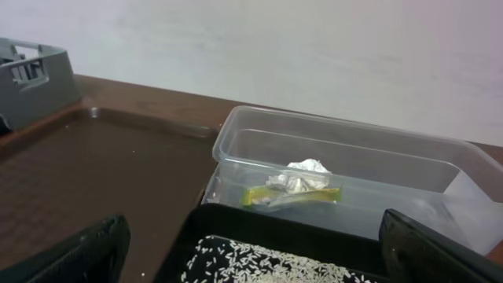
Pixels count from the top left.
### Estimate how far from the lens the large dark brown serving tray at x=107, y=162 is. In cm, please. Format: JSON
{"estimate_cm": 37.1}

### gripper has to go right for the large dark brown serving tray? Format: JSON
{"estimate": false}

